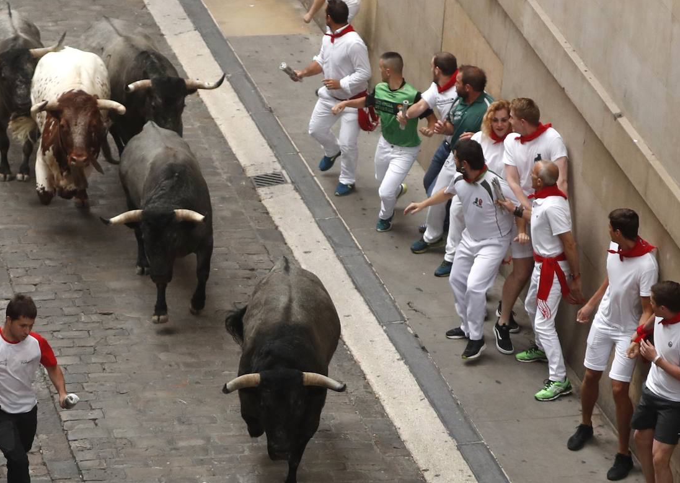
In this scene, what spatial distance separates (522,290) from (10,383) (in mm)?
5619

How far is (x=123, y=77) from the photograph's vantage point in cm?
1555

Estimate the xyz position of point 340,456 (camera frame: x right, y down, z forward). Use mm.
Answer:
(5, 1819, 11422)

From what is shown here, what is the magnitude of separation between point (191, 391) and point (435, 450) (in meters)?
2.29

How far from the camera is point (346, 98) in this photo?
1564 centimetres

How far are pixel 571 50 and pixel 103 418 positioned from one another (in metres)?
5.29

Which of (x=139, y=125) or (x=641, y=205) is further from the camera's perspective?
(x=139, y=125)

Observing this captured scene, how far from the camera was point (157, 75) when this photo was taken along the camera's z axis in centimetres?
1521

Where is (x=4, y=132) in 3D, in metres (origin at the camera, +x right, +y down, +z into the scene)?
(-3.88, -1.26, 15.65)

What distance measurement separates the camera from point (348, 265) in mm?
14242

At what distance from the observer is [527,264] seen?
41.7ft

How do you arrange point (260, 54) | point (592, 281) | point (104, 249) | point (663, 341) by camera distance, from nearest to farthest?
point (663, 341) → point (592, 281) → point (104, 249) → point (260, 54)

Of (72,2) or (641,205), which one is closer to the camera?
(641,205)

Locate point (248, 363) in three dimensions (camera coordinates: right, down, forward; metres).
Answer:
(-0.73, 0.98, 10.89)

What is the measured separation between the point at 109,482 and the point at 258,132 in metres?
7.12

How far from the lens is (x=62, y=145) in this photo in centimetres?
1430

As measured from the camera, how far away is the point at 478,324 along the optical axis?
41.6ft

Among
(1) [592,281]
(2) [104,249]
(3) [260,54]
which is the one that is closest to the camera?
(1) [592,281]

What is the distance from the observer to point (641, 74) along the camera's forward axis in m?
11.0

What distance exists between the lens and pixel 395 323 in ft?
43.6

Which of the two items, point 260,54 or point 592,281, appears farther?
point 260,54

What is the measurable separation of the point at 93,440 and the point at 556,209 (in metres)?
4.43

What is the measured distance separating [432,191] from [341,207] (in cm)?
150
